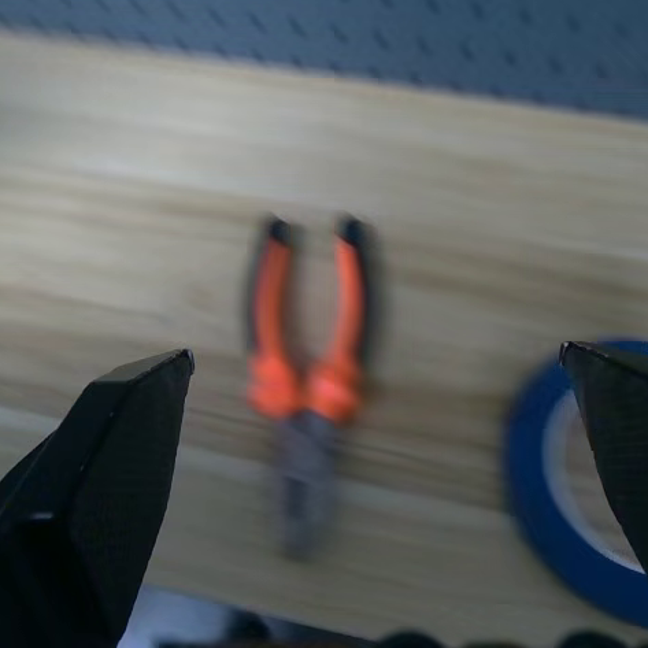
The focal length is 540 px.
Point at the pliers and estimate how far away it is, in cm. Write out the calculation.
Location: (308, 407)
Endpoints: (250, 387), (359, 387)
Size in the image = 359 - 250 = 109 px
True size ≈ 4.4 cm
Depth = focal length * true size / size in the image = 540 * 4.4 / 109 = 21.8 cm
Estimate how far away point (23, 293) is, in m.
0.253
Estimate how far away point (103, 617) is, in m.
0.068
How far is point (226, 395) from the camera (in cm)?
22.8
